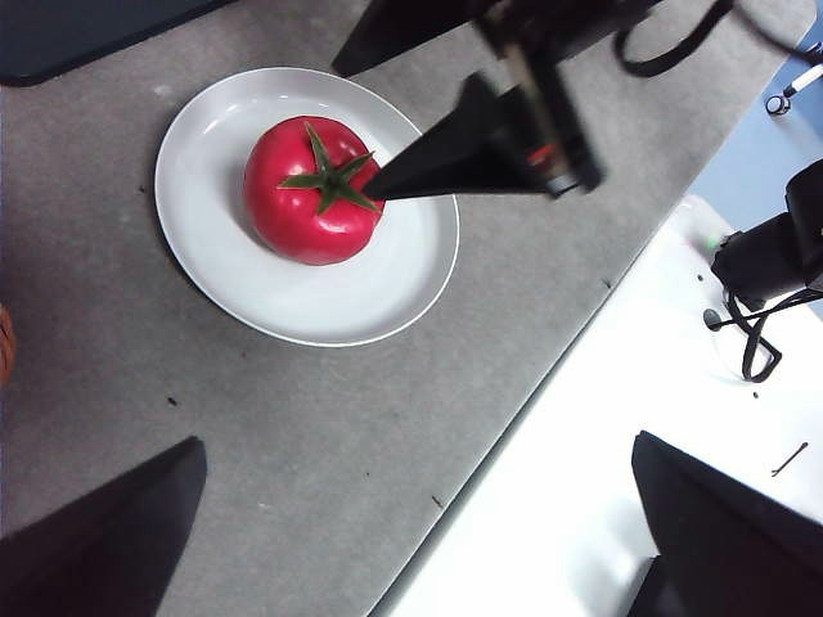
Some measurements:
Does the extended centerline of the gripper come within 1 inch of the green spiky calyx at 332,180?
Nope.
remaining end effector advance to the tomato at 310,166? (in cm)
21.6 centimetres.
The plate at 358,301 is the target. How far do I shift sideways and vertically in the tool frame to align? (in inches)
Left by 1.6 inches, down by 2.0 inches.
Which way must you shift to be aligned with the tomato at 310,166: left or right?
Left.
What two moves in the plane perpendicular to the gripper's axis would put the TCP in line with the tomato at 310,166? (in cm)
Left by 6.0 centimetres, up by 3.3 centimetres.
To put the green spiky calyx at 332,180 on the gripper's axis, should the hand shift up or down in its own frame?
Up.
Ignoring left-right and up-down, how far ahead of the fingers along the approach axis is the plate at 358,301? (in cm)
23.7 centimetres.
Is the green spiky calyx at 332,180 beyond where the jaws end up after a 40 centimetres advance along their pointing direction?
Nope.
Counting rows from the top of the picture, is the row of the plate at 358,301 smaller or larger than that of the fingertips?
Smaller.
